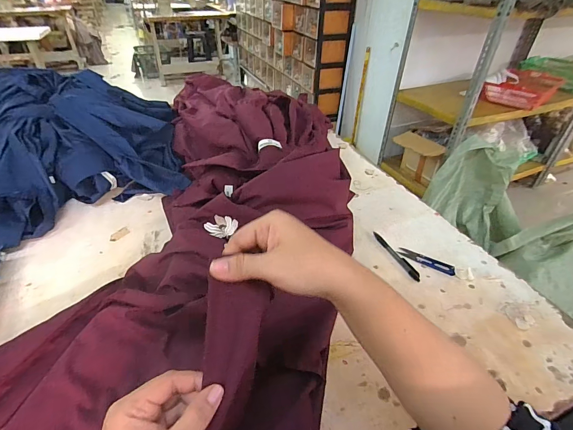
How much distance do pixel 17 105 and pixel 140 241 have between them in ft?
1.513

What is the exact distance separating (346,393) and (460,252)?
35.9 cm

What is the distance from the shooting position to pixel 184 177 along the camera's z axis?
0.757 meters

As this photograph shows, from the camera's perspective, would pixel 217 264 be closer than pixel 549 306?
Yes

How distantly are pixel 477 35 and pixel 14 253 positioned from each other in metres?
1.856

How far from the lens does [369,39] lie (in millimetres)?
1947

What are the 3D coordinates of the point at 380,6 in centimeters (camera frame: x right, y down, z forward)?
(52.8, -117.1, 179.7)

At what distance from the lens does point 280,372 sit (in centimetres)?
41.4

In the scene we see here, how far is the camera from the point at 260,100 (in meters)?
0.771

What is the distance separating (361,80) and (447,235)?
1.729 metres

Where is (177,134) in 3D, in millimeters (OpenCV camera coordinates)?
(-283, -208, 828)

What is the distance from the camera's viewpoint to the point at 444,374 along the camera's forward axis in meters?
0.260

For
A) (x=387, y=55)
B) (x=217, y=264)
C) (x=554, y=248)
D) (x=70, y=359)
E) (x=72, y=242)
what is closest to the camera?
(x=217, y=264)

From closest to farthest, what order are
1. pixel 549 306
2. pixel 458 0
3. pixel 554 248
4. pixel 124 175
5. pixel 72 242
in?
pixel 549 306
pixel 72 242
pixel 124 175
pixel 554 248
pixel 458 0

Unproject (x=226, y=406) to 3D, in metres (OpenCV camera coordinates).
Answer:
(-0.047, 0.149, 0.250)

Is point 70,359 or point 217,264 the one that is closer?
point 217,264

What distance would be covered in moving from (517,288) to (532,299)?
2.6 centimetres

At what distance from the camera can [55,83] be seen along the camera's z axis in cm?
79.8

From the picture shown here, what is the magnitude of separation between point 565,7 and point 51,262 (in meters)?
1.943

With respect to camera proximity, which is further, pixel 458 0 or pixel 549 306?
pixel 458 0

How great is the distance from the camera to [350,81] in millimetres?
2228

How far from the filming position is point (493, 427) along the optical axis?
260 mm

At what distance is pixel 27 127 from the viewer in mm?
711
